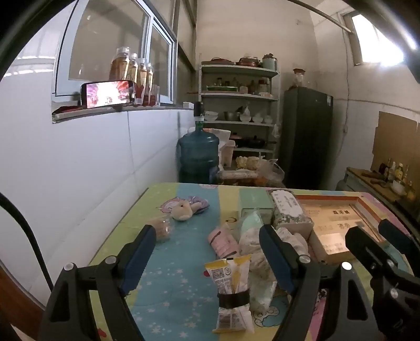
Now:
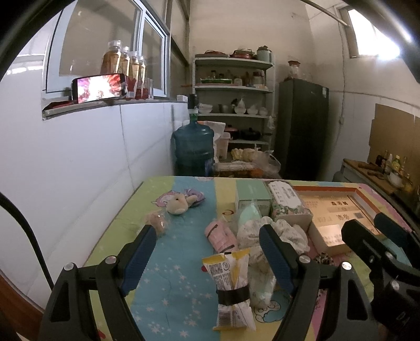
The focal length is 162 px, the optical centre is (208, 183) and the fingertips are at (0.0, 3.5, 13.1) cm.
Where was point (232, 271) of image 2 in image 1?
[233, 276]
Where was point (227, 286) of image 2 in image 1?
[228, 290]
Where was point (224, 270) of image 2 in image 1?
[225, 274]
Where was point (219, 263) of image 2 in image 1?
[221, 268]
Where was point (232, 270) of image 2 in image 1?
[234, 275]
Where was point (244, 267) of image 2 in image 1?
[245, 272]
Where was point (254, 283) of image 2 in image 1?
[254, 288]
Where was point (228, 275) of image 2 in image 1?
[229, 279]
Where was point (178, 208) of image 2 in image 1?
[182, 215]
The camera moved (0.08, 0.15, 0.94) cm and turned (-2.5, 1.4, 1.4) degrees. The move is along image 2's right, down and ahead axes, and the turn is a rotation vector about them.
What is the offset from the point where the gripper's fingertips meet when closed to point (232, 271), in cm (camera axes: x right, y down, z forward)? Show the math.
In image 1: (233, 276)
Lens distortion: too large to triangulate
Depth: about 16.8 cm
Right of the camera: about 2.8 cm
Down from the camera: about 10.4 cm
From the fingertips = (right, down, depth) - fingertips = (2.8, 10.4, 16.8) - (0.0, 3.5, 13.1) = (2.8, 6.9, 3.7) cm
Between the fingers? no
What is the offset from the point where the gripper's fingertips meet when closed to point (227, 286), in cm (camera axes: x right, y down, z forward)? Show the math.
In image 1: (228, 290)
Lens distortion: too large to triangulate
Depth: about 15.9 cm
Right of the camera: about 2.2 cm
Down from the camera: about 11.9 cm
From the fingertips = (right, down, depth) - fingertips = (2.2, 11.9, 15.9) - (0.0, 3.5, 13.1) = (2.2, 8.4, 2.8) cm
Between the fingers? no
